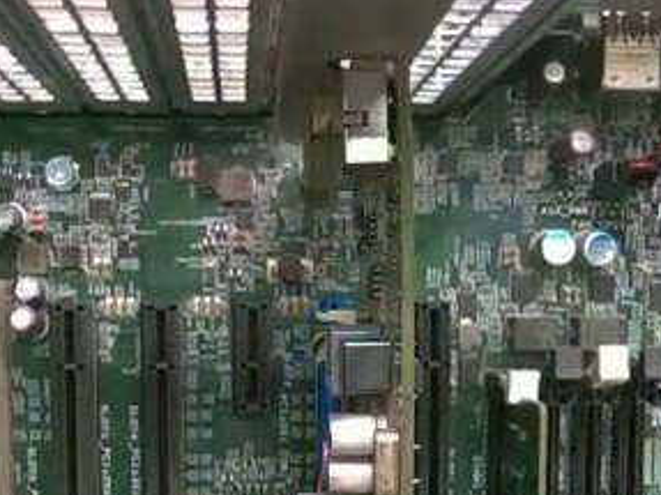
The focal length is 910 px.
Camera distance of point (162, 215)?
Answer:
approximately 0.210m
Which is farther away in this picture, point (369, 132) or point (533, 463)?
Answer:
point (533, 463)
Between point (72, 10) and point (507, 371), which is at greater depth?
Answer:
point (507, 371)
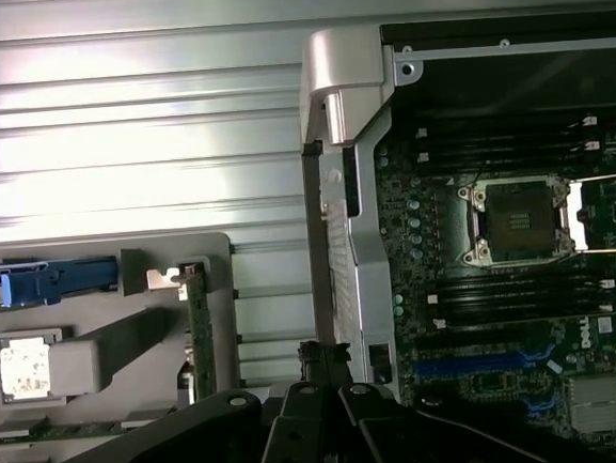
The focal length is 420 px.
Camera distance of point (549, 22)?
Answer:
approximately 0.214m
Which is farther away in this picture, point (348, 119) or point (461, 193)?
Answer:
point (461, 193)
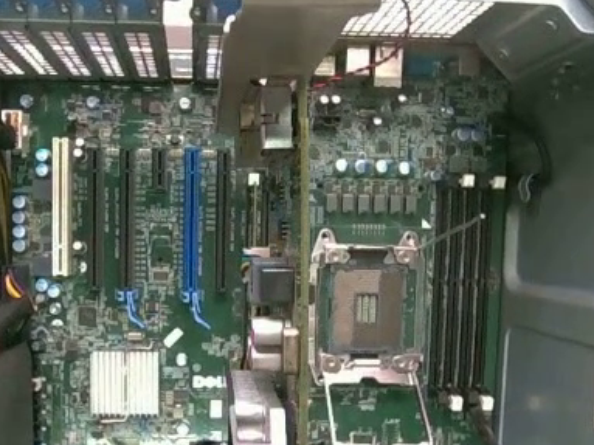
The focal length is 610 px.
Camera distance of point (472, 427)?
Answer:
approximately 0.416m
